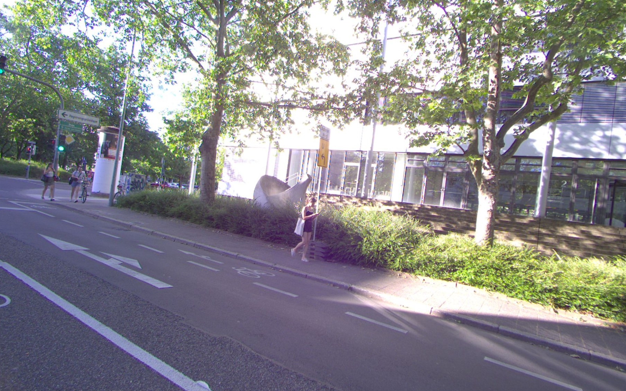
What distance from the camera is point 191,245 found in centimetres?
961

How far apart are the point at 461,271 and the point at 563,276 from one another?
6.47 ft

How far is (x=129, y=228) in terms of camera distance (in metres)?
11.4

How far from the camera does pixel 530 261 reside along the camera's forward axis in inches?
294

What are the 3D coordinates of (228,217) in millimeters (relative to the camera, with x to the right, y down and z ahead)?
(-2893, 750, 11733)

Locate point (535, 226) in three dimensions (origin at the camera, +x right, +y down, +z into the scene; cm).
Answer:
(904, 123, 1369)

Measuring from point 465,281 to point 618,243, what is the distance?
8.44 meters

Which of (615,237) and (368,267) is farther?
(615,237)

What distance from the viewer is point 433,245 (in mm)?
8582

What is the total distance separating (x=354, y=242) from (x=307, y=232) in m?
1.28

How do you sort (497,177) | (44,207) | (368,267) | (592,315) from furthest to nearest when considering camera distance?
(44,207)
(368,267)
(497,177)
(592,315)

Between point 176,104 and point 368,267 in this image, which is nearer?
point 368,267

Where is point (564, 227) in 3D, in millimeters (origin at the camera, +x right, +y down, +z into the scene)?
(9943, 1238, 13337)

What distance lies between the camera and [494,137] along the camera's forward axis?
785cm

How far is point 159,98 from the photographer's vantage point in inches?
519

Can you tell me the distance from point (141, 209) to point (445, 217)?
13418 millimetres

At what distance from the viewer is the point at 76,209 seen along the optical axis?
1378 centimetres

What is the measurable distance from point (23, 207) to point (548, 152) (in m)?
20.8

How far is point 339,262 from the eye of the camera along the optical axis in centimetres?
907

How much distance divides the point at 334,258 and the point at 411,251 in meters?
2.08

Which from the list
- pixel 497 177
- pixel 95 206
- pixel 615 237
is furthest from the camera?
pixel 95 206

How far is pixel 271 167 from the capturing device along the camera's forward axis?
92.0ft
